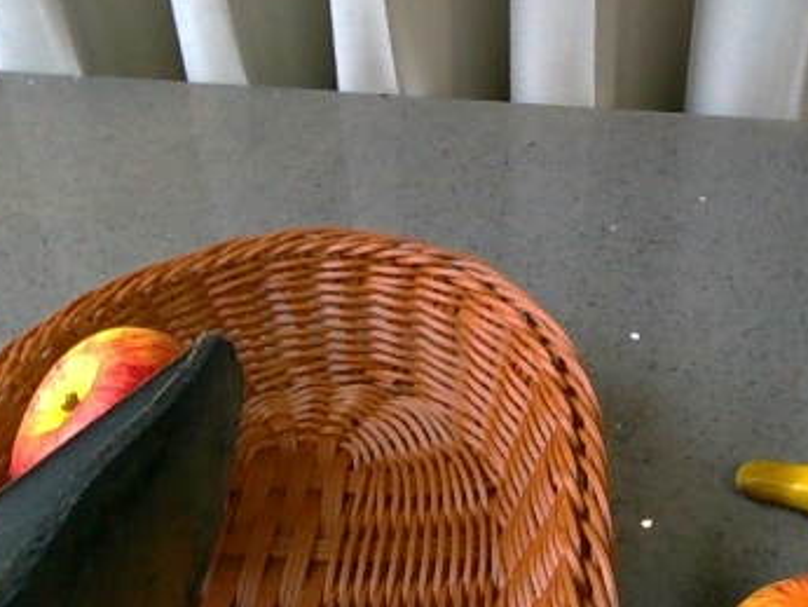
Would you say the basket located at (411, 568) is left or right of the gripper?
That's left.
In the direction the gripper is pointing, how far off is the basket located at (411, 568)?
The basket located at (411, 568) is 13.9 centimetres ahead.
